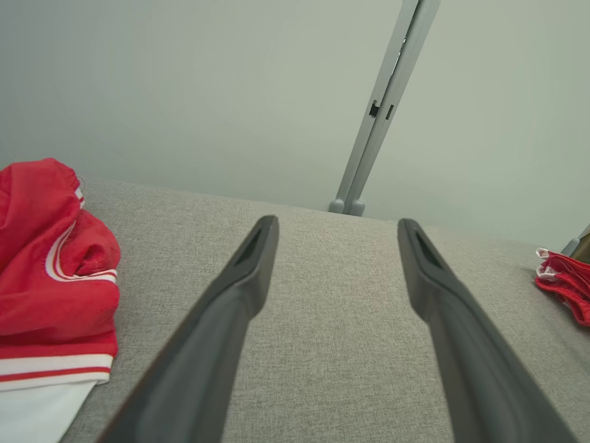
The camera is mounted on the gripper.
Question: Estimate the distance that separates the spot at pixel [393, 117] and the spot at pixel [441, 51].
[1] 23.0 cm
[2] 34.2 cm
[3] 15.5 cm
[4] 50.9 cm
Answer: [3]

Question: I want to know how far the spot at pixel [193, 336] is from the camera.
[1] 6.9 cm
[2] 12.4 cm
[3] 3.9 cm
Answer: [1]

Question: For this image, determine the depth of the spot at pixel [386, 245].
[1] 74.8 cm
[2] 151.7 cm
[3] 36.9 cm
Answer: [3]

